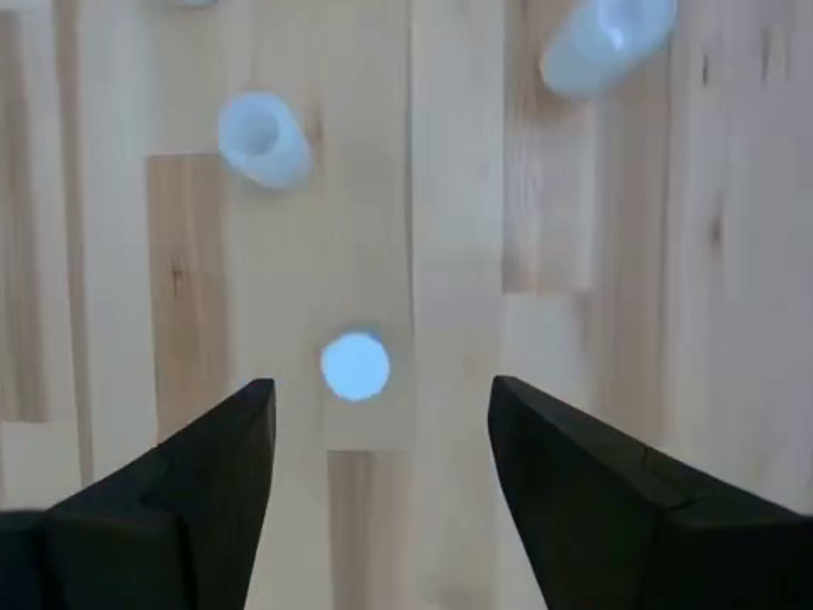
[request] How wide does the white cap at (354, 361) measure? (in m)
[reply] ~0.027m
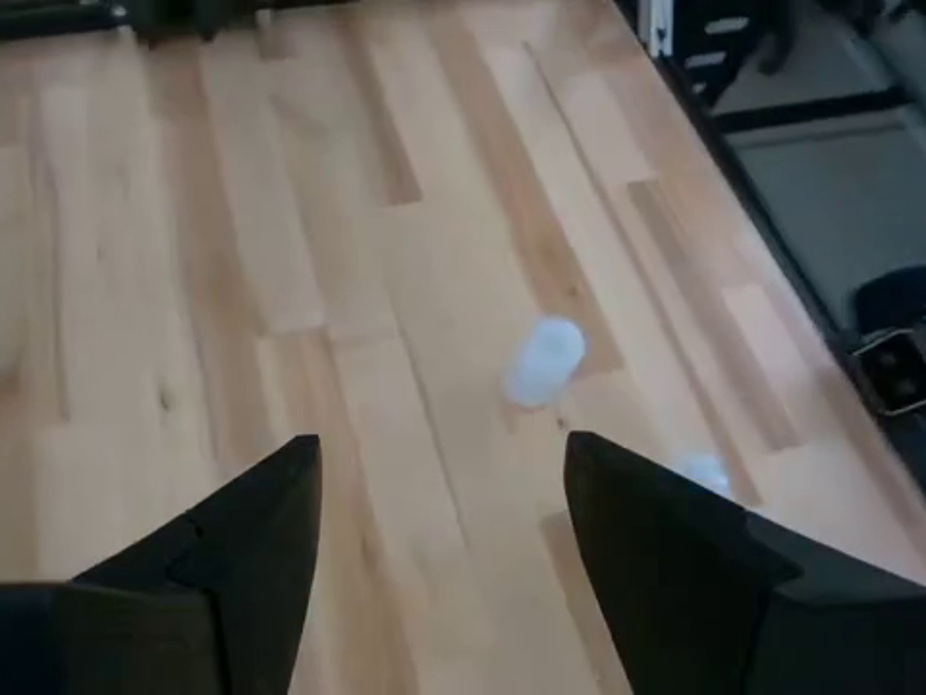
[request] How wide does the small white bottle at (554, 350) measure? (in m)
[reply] ~0.033m
